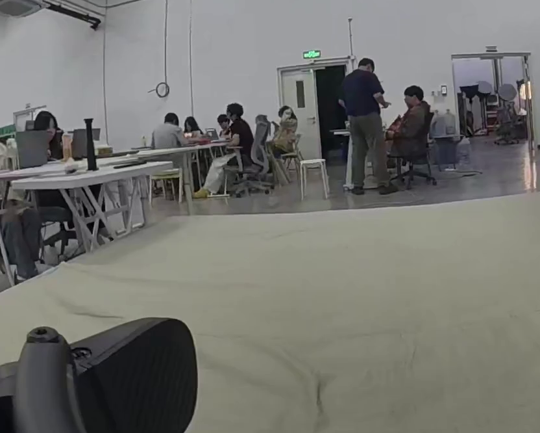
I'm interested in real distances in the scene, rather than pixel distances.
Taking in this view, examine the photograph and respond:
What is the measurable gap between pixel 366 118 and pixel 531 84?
445.9 centimetres

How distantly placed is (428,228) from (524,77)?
695.2 centimetres

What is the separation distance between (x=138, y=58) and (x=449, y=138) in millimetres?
6919

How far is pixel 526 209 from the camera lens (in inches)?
40.39

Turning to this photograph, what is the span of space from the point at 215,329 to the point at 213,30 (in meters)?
7.770

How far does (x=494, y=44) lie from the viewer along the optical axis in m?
5.676

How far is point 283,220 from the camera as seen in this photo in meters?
1.440

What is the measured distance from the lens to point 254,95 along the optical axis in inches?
287.10

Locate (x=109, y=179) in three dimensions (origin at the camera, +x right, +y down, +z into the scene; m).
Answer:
(-0.596, -0.108, 1.312)

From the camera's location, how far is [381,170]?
4299 millimetres

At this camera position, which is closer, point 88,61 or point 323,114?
point 323,114

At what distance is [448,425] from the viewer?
1.136ft

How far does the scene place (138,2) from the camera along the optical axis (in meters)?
7.577

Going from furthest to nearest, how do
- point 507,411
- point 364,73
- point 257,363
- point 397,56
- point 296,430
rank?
point 397,56 > point 364,73 > point 257,363 > point 296,430 > point 507,411

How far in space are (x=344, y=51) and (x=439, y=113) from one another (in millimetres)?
2233

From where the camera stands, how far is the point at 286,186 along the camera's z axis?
5.468 m

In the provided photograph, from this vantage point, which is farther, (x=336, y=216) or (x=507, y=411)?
(x=336, y=216)

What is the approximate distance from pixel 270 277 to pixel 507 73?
7354 millimetres

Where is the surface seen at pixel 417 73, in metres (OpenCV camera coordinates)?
(2.743, -2.730, 6.295)

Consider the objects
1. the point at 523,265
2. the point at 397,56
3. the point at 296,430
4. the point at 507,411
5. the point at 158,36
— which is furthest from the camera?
the point at 158,36

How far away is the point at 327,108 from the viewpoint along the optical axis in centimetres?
705.1

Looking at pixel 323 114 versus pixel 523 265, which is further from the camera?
pixel 323 114

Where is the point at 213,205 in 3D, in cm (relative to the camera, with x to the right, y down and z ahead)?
(-71.6, -12.7, 475.8)
